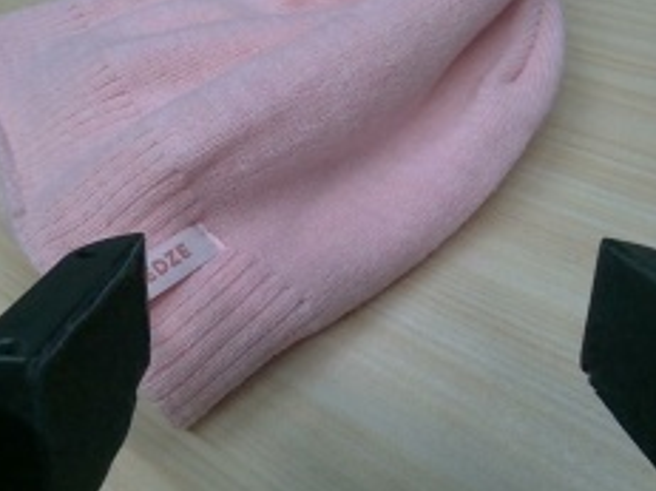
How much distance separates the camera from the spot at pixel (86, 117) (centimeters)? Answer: 18.2 centimeters
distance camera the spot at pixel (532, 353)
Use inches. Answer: 6.3 inches
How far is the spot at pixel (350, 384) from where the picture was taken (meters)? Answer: 0.160 meters
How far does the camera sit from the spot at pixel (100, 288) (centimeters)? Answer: 8.0 centimeters
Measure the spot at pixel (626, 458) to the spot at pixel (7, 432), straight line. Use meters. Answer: 0.132 meters
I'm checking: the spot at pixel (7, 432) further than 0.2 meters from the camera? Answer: no
